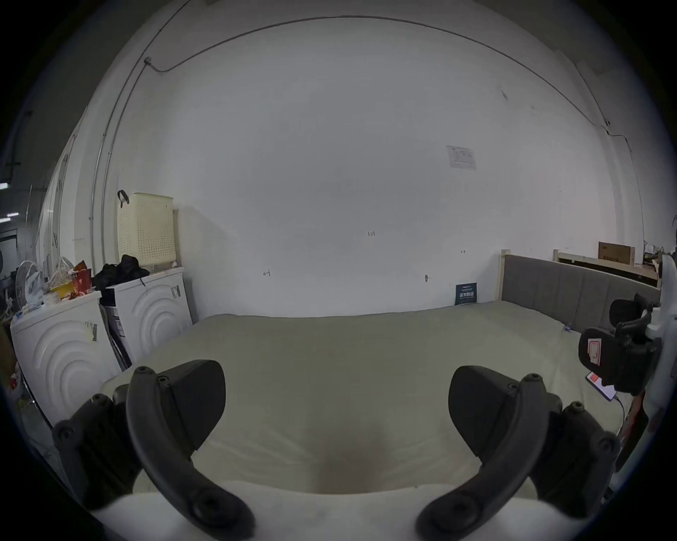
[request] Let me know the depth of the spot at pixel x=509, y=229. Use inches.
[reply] 43.1 in.
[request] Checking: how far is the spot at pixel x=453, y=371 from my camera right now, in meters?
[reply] 0.535 m.
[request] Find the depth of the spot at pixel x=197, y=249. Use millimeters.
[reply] 1156 mm.
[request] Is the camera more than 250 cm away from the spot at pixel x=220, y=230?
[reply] No.
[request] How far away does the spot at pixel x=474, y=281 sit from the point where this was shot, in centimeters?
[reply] 115.8 cm.
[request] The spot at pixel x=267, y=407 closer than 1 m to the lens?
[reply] Yes.
